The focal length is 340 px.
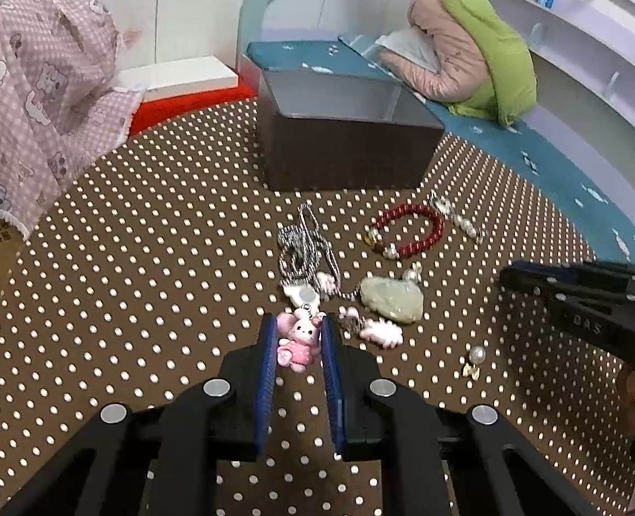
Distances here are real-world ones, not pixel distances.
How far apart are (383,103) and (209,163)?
15.5 cm

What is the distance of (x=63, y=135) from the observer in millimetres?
721

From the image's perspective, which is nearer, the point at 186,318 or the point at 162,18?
the point at 186,318

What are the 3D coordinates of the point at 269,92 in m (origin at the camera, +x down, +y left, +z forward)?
(-0.123, 0.035, 0.227)

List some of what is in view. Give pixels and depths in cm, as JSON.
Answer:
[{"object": "pink bunny charm", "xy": [298, 340], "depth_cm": 12.1}]

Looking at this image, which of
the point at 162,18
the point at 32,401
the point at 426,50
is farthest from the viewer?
the point at 426,50

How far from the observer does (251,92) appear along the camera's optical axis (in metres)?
1.191

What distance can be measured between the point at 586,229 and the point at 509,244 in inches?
38.56

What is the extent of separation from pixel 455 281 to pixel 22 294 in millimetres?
302

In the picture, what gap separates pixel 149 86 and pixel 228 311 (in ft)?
3.798

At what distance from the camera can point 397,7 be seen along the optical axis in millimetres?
1479

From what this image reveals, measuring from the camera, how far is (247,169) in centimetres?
27.0

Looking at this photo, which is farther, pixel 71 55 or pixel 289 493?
pixel 71 55

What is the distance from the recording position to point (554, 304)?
0.549ft

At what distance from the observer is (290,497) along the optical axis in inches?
5.05

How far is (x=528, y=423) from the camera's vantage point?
169mm

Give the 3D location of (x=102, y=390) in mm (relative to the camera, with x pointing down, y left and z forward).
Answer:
(70, 109, 137)

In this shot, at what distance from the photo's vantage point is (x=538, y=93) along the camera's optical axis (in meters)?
1.281
